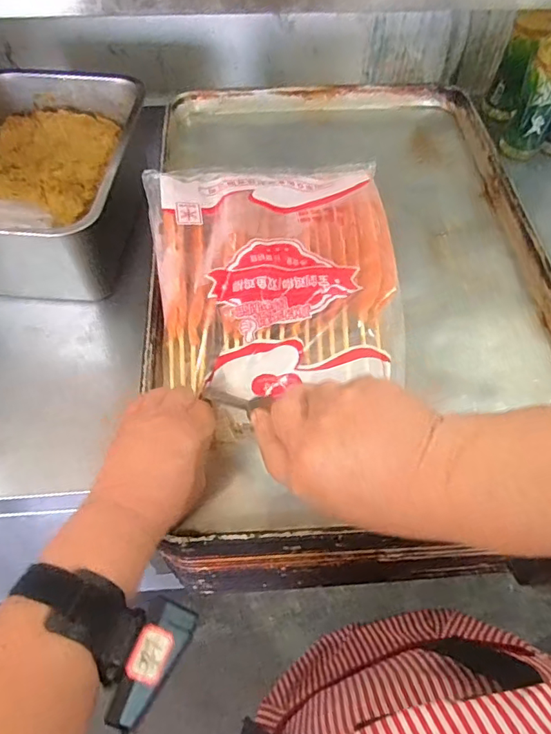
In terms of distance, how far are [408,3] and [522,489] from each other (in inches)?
27.17

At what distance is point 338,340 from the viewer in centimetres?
46.9

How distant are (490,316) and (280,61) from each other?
2.492ft

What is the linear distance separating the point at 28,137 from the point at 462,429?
32.73 inches

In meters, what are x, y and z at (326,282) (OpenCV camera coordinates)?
(0.048, -0.079, 0.472)

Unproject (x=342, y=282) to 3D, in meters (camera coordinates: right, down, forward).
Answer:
(0.063, -0.079, 0.476)

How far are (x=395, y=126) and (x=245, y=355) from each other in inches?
17.89

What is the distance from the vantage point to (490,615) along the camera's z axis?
125.1 centimetres

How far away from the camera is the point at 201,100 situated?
698 millimetres

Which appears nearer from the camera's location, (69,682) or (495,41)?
(69,682)

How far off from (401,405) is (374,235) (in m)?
0.30

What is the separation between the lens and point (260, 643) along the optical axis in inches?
47.73

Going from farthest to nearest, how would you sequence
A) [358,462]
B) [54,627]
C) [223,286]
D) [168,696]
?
1. [168,696]
2. [223,286]
3. [54,627]
4. [358,462]

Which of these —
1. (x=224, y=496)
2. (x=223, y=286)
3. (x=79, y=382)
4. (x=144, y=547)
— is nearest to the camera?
(x=144, y=547)

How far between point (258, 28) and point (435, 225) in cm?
62.8

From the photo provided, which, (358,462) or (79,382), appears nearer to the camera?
(358,462)

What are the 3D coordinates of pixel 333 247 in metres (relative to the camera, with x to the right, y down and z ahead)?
(0.057, -0.118, 0.501)

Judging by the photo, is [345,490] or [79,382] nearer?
[345,490]

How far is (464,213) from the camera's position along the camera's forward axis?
0.59m

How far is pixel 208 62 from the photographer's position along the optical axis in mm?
989

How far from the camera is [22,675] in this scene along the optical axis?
0.25m

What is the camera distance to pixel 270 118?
2.282ft

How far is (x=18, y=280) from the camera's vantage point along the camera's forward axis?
0.69 meters
